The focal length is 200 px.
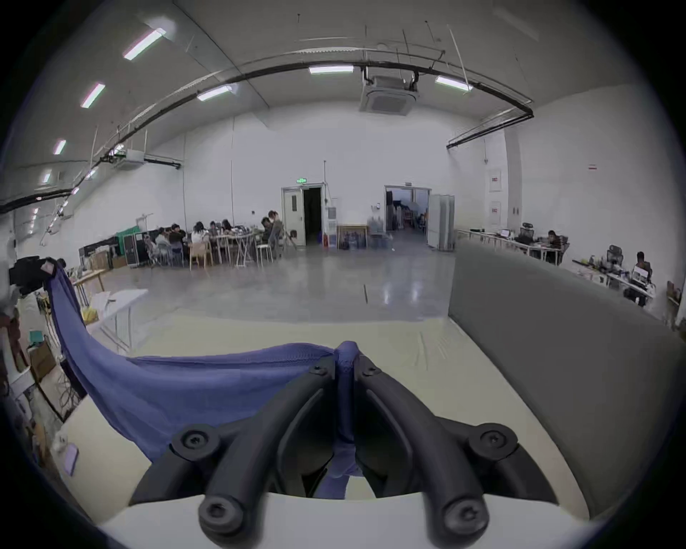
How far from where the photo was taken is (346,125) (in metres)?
5.848

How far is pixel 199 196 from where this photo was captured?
20.957 feet

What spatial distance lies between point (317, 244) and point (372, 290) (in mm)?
4594

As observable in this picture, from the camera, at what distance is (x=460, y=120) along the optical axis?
219.44 inches

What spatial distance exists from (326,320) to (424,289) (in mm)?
1769

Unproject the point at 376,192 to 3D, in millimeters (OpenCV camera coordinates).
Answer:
(1164, -2850, 6611)

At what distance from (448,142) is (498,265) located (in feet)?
25.979

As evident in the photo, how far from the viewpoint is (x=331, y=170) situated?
6.373 metres

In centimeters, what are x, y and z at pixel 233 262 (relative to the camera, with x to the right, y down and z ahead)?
(-297.7, -34.7, 504.8)

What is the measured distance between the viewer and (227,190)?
21.058ft

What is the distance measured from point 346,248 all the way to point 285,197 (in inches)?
112.08

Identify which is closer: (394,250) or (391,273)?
(391,273)

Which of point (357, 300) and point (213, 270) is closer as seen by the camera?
point (357, 300)

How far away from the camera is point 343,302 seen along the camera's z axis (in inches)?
106.91

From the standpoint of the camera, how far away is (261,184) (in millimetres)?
6437

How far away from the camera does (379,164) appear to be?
631.8cm

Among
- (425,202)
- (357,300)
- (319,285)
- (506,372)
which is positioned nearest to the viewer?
(506,372)

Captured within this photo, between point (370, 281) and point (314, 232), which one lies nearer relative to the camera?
point (370, 281)

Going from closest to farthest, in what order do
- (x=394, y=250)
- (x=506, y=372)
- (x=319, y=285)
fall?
(x=506, y=372) < (x=319, y=285) < (x=394, y=250)

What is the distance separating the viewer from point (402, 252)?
5.941m

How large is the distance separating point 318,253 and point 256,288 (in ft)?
9.859

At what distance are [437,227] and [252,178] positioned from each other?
665.7 centimetres

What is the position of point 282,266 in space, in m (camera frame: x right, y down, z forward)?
(-1.391, -0.186, 4.555)
